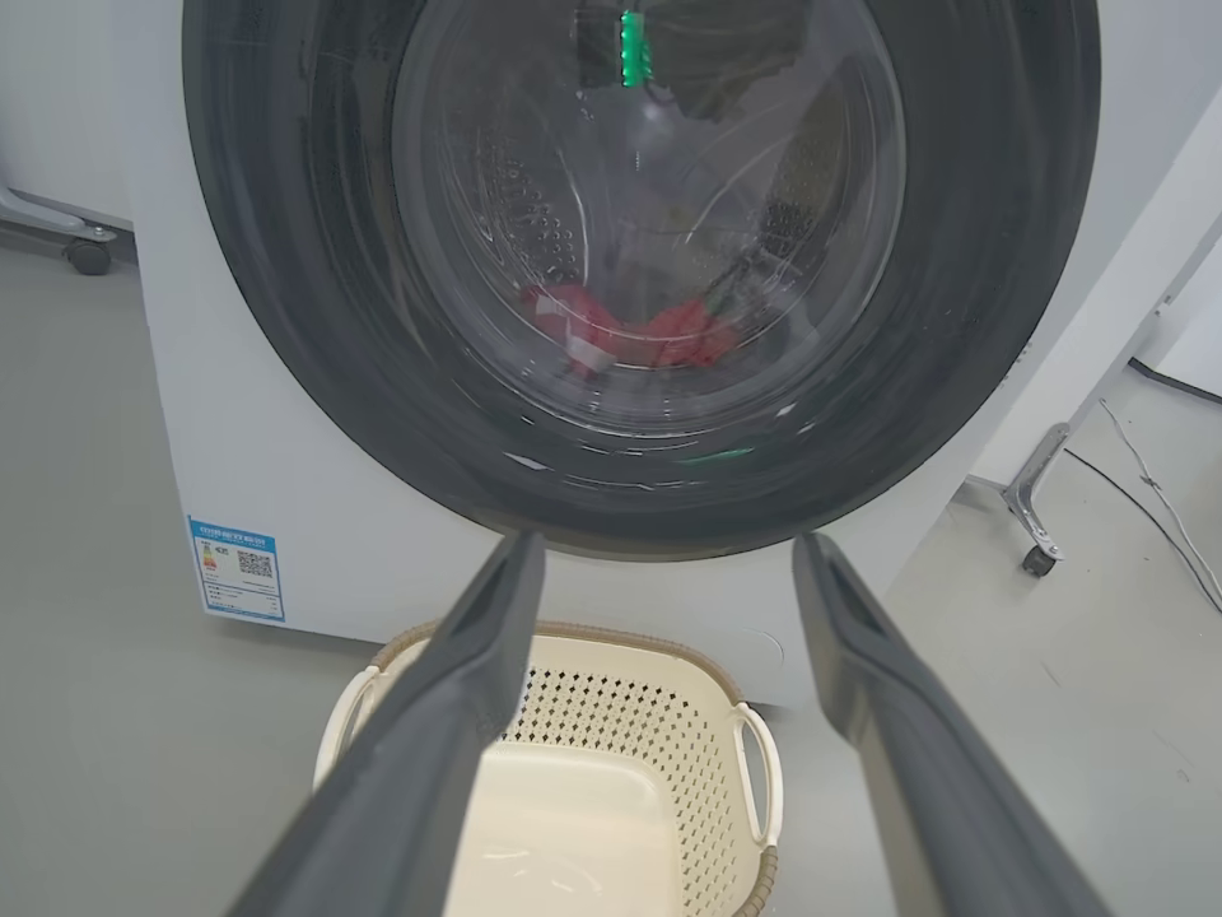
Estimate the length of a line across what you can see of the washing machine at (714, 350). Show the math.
Physical size ~ 52.8 cm
Endpoints: (154, 350), (1021, 350)
Size in the image = 1021 - 154 = 867 px
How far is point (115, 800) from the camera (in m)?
0.402
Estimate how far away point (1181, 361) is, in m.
2.863
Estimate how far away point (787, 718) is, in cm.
64.4
